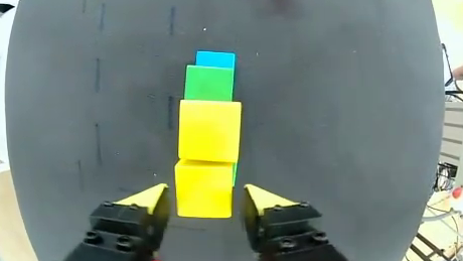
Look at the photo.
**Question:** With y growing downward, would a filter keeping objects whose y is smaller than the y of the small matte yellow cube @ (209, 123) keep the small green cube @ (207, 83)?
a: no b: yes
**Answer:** b

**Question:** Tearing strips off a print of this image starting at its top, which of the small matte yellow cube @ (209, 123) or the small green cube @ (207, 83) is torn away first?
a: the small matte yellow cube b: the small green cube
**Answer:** b

